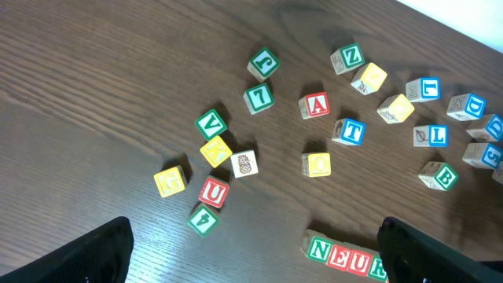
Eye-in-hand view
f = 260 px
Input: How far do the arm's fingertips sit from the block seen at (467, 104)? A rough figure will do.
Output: about 423 millimeters
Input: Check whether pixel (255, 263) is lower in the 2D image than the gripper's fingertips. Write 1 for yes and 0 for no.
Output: 1
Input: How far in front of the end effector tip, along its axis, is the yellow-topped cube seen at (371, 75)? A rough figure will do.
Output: about 284 millimeters
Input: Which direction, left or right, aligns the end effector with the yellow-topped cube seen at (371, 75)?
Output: right
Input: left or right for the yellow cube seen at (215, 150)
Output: left
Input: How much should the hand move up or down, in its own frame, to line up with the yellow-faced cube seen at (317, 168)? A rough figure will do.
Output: down 108 millimeters
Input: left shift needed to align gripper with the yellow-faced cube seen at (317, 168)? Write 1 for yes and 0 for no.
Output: 0
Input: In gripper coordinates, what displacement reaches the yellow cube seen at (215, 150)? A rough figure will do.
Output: left 47 millimeters, down 78 millimeters and forward 212 millimeters
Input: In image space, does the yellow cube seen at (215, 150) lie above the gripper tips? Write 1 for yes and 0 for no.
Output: 1
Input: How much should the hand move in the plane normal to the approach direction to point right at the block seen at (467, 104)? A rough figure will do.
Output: right 311 millimeters and down 41 millimeters
